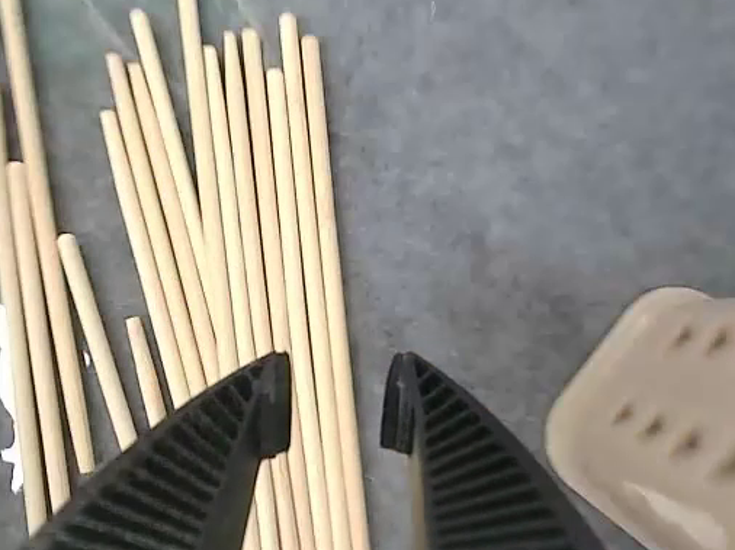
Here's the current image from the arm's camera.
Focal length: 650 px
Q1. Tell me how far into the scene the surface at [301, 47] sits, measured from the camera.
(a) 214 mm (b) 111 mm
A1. a

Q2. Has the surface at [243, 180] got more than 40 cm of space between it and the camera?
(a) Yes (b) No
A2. b

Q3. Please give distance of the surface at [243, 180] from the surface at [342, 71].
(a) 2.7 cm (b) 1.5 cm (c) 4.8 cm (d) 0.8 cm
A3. c

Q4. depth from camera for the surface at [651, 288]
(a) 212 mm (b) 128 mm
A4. a

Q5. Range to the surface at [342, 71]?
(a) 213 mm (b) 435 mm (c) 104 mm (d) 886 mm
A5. a

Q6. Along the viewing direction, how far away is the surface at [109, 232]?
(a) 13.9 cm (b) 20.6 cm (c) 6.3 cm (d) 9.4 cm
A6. b

